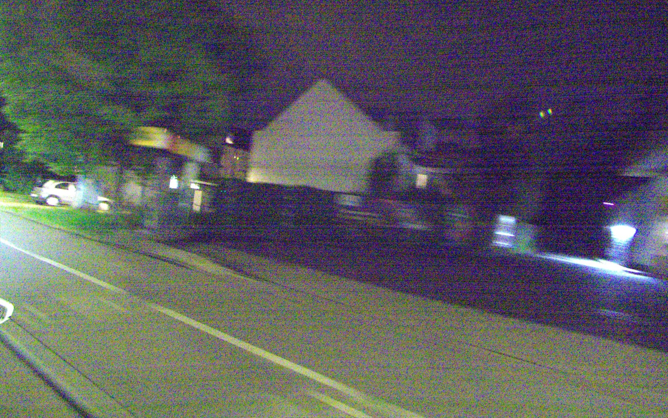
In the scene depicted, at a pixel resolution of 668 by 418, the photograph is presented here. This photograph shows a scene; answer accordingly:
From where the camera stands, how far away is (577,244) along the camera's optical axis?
3549 centimetres

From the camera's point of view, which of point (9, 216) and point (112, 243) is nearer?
point (112, 243)

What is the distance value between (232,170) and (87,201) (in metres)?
23.6

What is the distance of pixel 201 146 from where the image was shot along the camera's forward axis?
1058 cm

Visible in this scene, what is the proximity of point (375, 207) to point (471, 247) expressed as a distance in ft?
17.9

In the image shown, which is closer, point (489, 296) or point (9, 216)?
point (489, 296)

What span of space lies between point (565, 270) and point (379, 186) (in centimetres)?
892

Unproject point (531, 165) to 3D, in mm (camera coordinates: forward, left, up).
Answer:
(24453, -13976, 3597)

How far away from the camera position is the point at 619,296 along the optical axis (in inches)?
348

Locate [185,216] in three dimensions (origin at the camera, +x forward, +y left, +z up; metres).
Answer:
(10.94, 4.78, 0.06)

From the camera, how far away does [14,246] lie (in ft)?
22.7

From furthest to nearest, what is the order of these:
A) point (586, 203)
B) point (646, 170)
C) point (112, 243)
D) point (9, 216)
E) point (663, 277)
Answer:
1. point (586, 203)
2. point (646, 170)
3. point (663, 277)
4. point (9, 216)
5. point (112, 243)

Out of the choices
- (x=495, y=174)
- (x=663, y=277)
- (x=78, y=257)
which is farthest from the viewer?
(x=495, y=174)

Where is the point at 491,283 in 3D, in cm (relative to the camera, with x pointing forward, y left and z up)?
(854, -387, -155)

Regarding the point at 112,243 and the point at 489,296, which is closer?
the point at 489,296

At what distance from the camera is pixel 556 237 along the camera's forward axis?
3734 centimetres

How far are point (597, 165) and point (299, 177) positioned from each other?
30.2 meters

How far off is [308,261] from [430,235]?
285 inches

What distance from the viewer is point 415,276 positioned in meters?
8.48

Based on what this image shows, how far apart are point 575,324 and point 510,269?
6.35 meters

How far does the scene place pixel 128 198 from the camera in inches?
1215

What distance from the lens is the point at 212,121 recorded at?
30.1ft

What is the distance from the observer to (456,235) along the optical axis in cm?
1388
